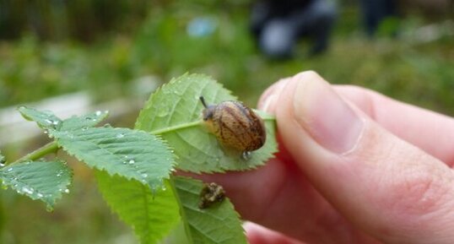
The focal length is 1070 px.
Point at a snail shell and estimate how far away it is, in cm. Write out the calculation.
Location: (235, 125)
Endpoints: (200, 100), (264, 143)
Size in pixels = sqrt((264 - 200)**2 + (143 - 100)**2) = 77 px
Real size ~ 1.6 cm
Depth = focal length * real size / size in pixels = 1070 * 1.6 / 77 = 22.2 cm
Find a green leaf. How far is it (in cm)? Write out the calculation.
Location: (190, 130)
Endpoints: (151, 96), (261, 164)
Size in pixels = sqrt((261 - 151)**2 + (164 - 96)**2) = 129 px
Real size ~ 2.6 cm
Depth = focal length * real size / size in pixels = 1070 * 2.6 / 129 = 21.6 cm
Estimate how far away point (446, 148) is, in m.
0.306
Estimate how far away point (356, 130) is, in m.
0.253
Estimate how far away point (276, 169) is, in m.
0.281
